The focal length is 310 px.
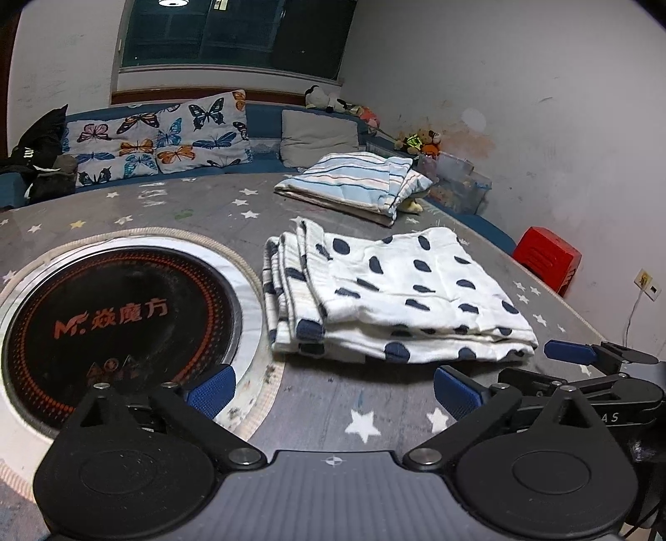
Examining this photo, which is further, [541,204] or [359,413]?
[541,204]

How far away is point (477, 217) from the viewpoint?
1.76 m

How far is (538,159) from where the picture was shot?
1387mm

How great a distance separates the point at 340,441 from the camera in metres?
0.18

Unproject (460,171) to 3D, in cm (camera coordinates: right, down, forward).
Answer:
(74.5, -72.0, 163.6)

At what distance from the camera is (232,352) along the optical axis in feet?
0.74

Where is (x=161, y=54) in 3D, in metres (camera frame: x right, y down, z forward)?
(-1.465, -1.995, 1.690)

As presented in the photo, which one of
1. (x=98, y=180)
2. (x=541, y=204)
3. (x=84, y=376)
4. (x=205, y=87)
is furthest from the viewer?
(x=205, y=87)

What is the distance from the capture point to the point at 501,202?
166.7 cm

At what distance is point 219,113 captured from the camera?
5.136 feet

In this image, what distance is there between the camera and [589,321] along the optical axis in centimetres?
130.3

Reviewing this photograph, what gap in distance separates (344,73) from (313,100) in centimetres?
97.7

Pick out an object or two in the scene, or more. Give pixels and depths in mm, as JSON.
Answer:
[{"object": "red stool", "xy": [544, 257], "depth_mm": 1228}, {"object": "round black induction cooktop", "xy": [116, 329], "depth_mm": 211}, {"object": "grey star-patterned table", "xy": [316, 399], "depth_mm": 207}, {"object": "folded striped blue cloth", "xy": [354, 182], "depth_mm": 493}]

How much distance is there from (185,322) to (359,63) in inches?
122.49

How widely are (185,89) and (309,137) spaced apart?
1028 mm

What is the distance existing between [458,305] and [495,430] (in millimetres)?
226

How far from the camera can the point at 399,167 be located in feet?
1.75

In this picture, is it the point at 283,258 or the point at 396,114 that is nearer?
the point at 283,258
